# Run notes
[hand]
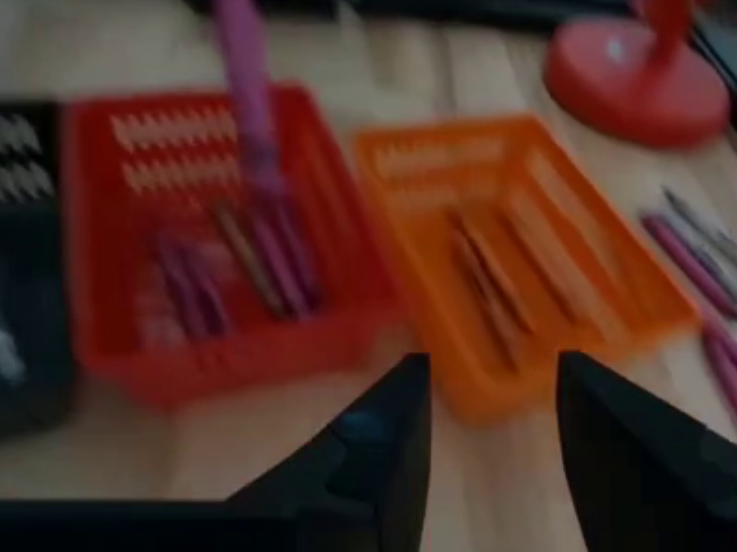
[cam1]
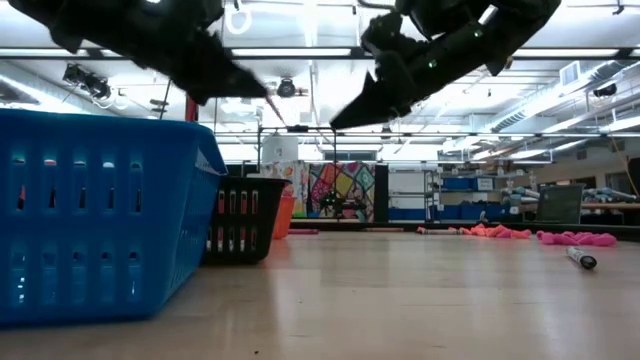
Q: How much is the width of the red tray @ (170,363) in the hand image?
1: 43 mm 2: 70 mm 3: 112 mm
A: 3
